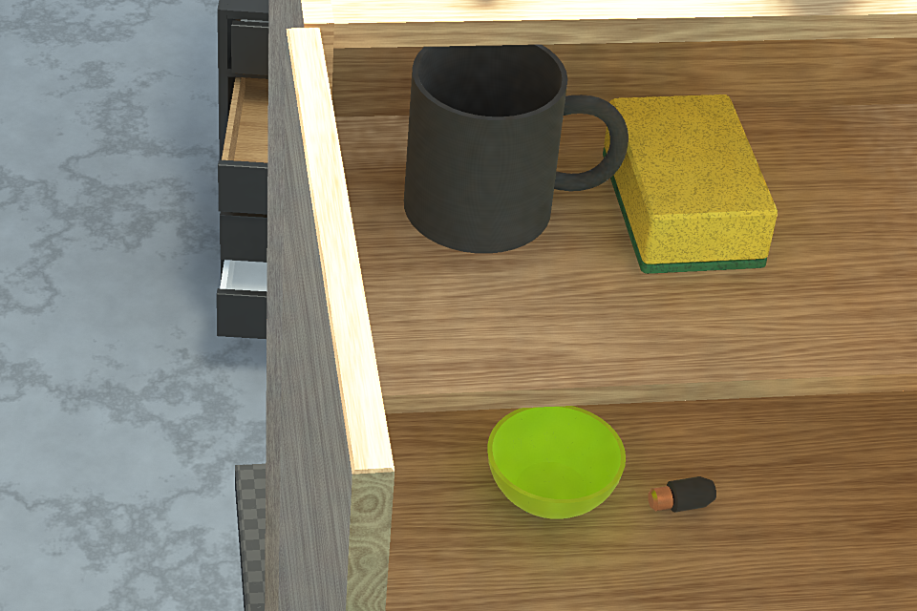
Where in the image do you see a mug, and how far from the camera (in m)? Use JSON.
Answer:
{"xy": [494, 158], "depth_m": 1.052}

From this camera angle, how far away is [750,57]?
1.188m

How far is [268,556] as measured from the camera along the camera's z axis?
4.486 ft

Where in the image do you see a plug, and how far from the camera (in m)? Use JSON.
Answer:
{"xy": [683, 495], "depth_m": 1.253}

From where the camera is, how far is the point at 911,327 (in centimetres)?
107.3

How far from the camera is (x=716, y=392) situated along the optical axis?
103.8 cm

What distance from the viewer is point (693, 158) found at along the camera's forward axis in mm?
1104

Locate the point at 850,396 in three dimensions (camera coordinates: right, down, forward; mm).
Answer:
(261, 61, 1354)

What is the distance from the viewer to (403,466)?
127.9 centimetres

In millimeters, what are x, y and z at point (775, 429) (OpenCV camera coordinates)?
(207, 81, 1327)

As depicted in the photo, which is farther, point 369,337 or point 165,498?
point 165,498

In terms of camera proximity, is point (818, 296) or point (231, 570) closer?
point (818, 296)

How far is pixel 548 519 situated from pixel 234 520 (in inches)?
60.99

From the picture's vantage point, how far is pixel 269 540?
1345 mm

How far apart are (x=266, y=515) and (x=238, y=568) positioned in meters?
1.342

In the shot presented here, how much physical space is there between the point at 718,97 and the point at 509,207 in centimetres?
15.4

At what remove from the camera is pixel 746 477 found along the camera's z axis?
50.86 inches

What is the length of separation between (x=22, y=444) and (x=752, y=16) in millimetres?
2107
